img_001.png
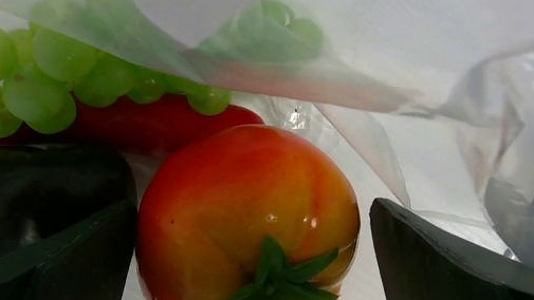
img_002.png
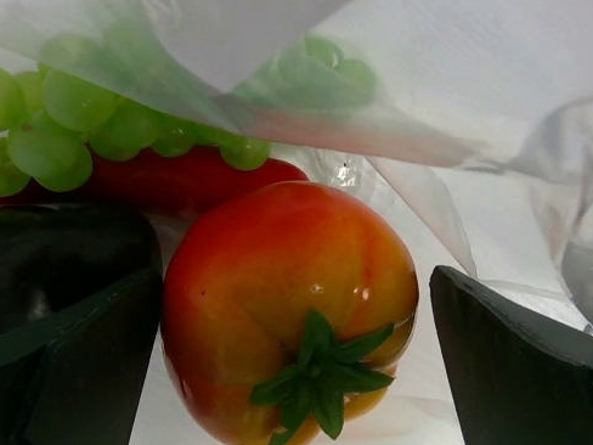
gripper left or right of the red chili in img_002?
Right
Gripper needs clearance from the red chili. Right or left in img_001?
Right
